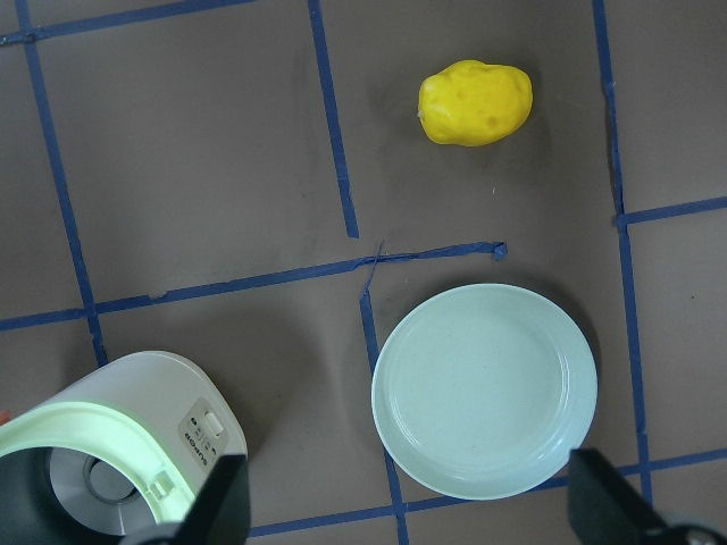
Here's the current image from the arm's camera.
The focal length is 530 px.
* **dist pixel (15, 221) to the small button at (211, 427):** 10.2 inches.
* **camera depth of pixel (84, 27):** 17.4 inches.
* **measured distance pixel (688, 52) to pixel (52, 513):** 26.2 inches.
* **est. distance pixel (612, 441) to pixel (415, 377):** 8.0 inches.
